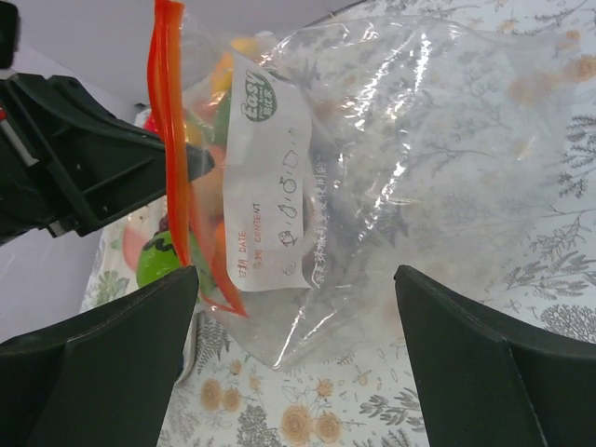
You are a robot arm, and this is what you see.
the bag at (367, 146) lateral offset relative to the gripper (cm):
right by 8.8
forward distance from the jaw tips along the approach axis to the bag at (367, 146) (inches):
11.7
